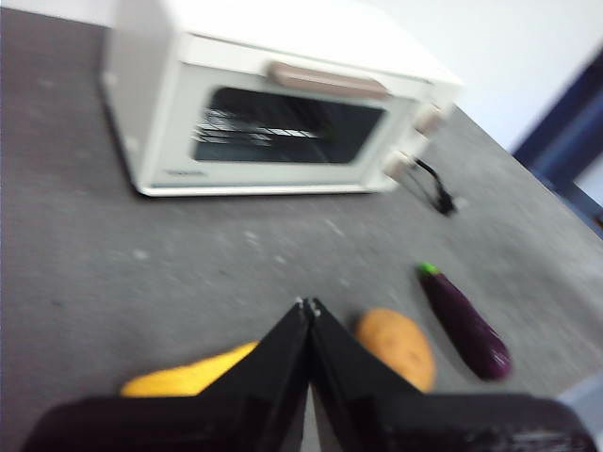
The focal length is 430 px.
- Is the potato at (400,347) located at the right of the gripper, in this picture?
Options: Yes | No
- Yes
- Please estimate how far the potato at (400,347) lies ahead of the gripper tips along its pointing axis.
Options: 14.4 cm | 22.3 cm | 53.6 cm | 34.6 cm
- 22.3 cm
